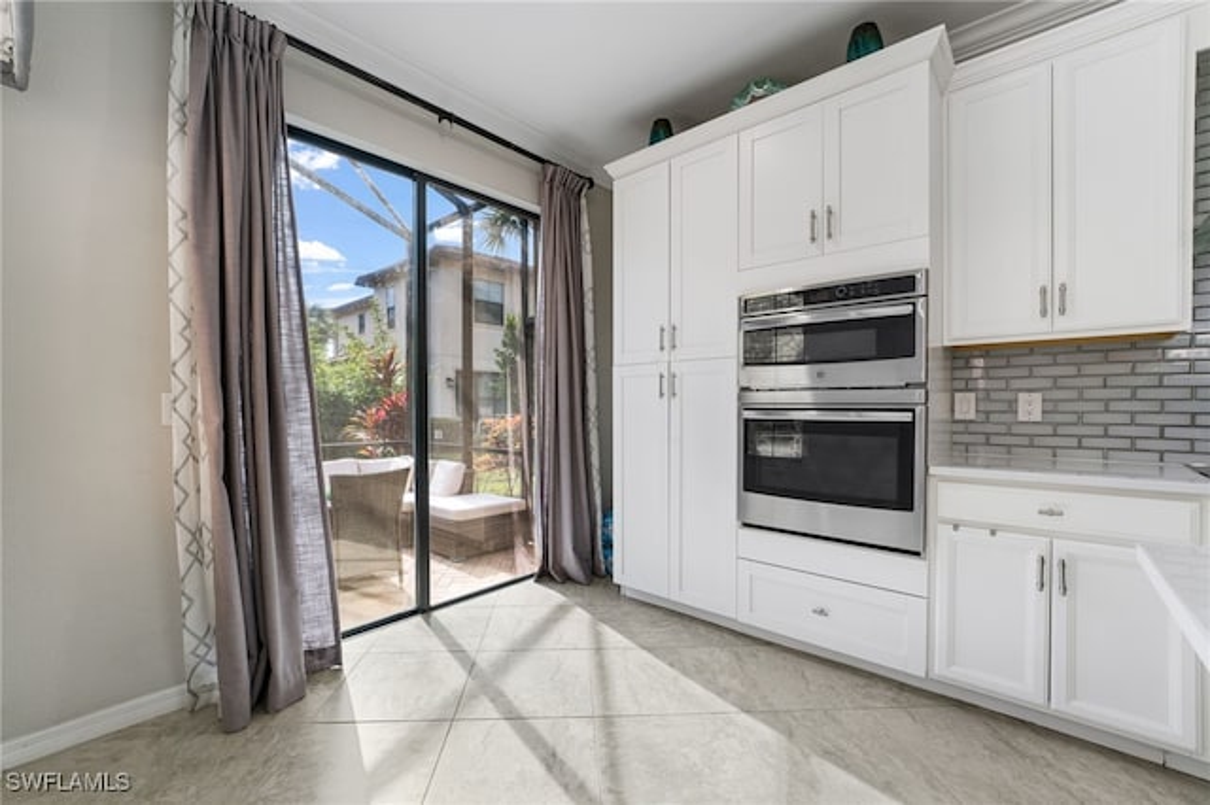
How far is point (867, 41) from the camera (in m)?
2.078
